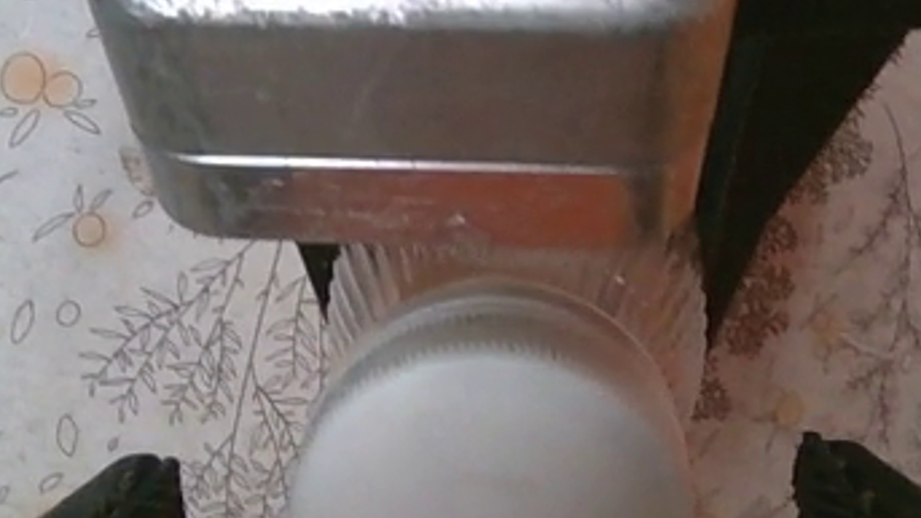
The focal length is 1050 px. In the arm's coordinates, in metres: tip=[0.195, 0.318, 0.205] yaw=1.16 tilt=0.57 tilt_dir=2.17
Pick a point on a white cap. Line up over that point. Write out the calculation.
White cap: pixel (492, 505)
Where the gripper would land: (485, 491)
Error right in the image ~ 0.001 m
Error up in the image ~ -0.002 m
Image right, in the arm's axes = (cos(yaw), sin(yaw)) = (cos(1.16), sin(1.16)) = (0.399, 0.917)
Image up, in the arm's axes = (-sin(yaw), cos(yaw)) = (-0.917, 0.399)
Move = error right * image right + error up * image up = 0.001 * (0.399, 0.917) + (-0.002) * (-0.917, 0.399) = (0.002, 0.000) m
New position = tip + move = (0.195, 0.318) + (0.002, 0.000) = (0.197, 0.318) m
Distance to move = sqrt(0.002**2 + 0.000**2) = 0.002 m
Lined up to begin with (within 0.02 m)? 0.002 < 0.02, so yes
